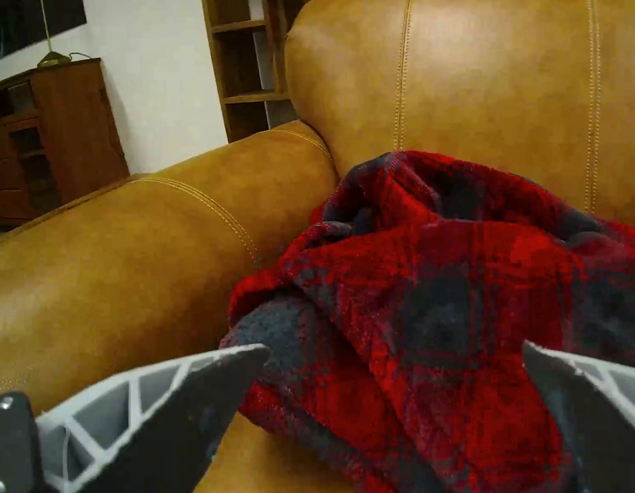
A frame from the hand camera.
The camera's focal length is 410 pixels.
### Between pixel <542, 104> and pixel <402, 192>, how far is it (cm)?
~32.0 cm

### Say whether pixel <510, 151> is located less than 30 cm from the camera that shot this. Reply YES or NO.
NO

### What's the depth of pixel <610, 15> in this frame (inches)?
~18.7 in

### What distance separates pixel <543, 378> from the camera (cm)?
~9.2 cm

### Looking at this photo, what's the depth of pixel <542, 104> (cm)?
~51.4 cm

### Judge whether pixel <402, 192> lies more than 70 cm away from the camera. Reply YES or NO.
NO

